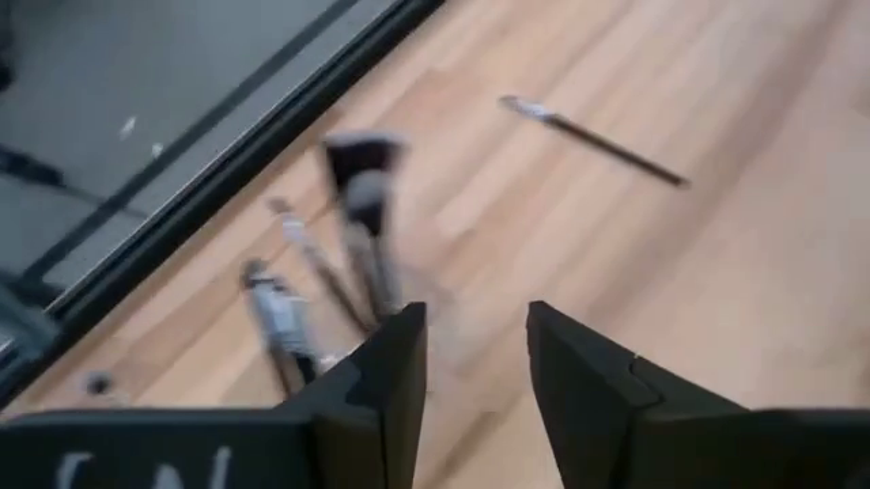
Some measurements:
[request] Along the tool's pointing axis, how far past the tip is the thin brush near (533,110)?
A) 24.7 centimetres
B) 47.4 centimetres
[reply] A
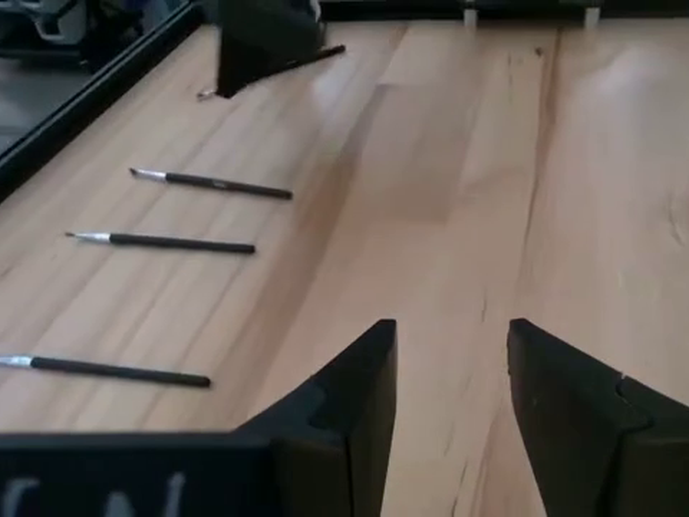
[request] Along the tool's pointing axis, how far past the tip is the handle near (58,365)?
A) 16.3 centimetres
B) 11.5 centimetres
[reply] B
